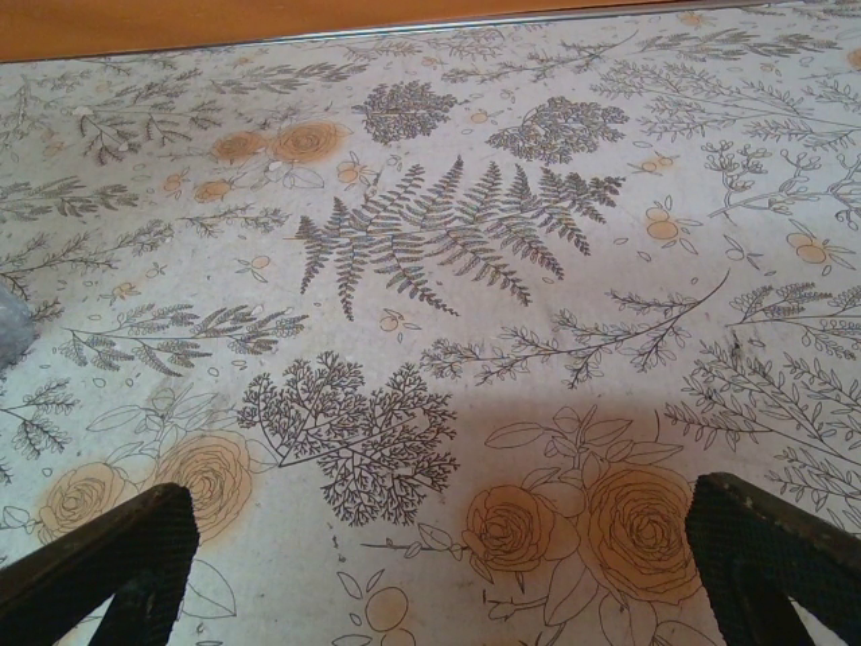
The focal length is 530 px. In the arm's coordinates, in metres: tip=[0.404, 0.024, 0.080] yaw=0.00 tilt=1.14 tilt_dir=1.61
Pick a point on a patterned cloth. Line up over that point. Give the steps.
Patterned cloth: at (437, 302)
Where the gripper would land: (463, 590)
Gap right in the picture: about -0.005 m
Gap up in the picture: about 0.107 m
Picture right, in the arm's axes = (cos(yaw), sin(yaw)) = (cos(0.00), sin(0.00)) = (1.000, 0.000)
Picture up, in the arm's axes = (-sin(yaw), cos(yaw)) = (0.000, 1.000)
Move = gap right * picture right + gap up * picture up = -0.005 * (1.000, 0.000) + 0.107 * (0.000, 1.000) = (-0.005, 0.107) m
Goal = tip + move = (0.404, 0.024) + (-0.005, 0.107) = (0.399, 0.131) m
Distance to move = sqrt((-0.005)^2 + 0.107^2) = 0.107 m
Lined up before the move (within 0.02 m)? 0.107 >= 0.02, so no
